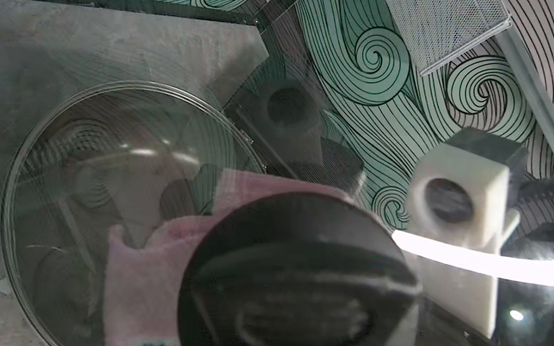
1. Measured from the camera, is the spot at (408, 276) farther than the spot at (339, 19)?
no
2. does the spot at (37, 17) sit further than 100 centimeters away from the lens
no
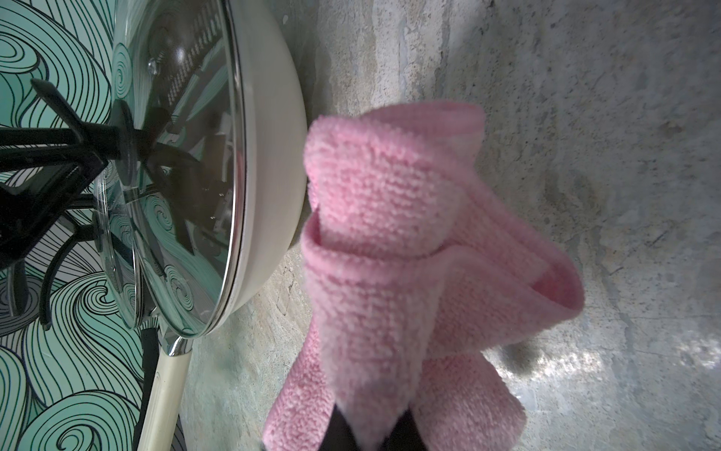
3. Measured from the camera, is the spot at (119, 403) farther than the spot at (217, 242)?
yes
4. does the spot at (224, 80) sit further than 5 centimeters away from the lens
yes
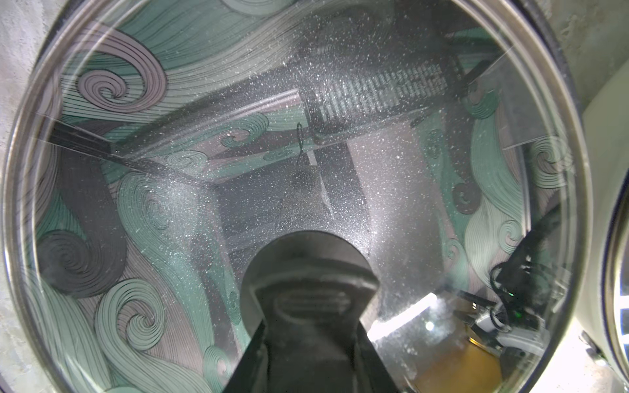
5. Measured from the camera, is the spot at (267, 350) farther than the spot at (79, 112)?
no
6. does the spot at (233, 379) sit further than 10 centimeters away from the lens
no
